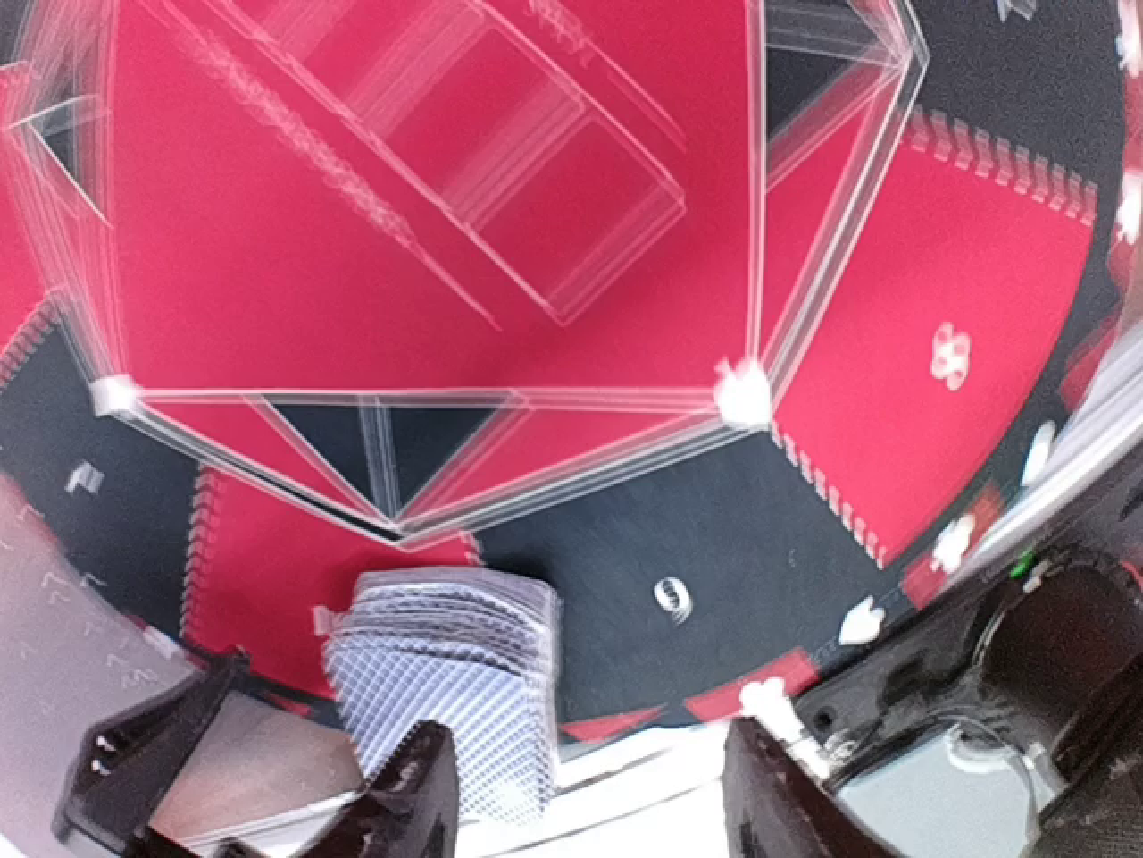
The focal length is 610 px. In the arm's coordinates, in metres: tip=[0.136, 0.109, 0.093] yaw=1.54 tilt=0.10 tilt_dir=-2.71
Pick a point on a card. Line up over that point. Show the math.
Card: at (447, 689)
Going straight down, the gripper lands at: (599, 525)
Offset right in the picture: about -0.042 m
Offset up in the picture: about -0.038 m
Picture right, in the arm's axes = (cos(yaw), sin(yaw)) = (cos(1.54), sin(1.54)) = (0.031, 1.000)
Picture up, in the arm's axes = (-sin(yaw), cos(yaw)) = (-1.000, 0.031)
Move = offset right * picture right + offset up * picture up = -0.042 * (0.031, 1.000) + (-0.038) * (-1.000, 0.031) = (0.037, -0.043) m
New position = tip + move = (0.136, 0.109) + (0.037, -0.043) = (0.173, 0.066) m
Distance to move = sqrt(0.037^2 + (-0.043)^2) = 0.057 m
Lined up already (within 0.02 m)? 0.057 >= 0.02, so no
